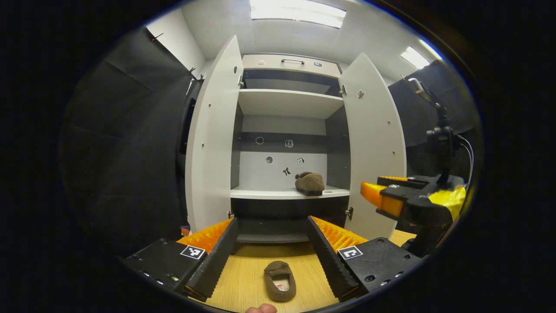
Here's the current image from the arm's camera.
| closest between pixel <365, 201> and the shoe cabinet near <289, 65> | pixel <365, 201> |
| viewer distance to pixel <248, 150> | 74.3 cm |
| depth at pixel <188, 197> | 18.4 cm |
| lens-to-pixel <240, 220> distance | 56.2 cm |
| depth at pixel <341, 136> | 58.4 cm |
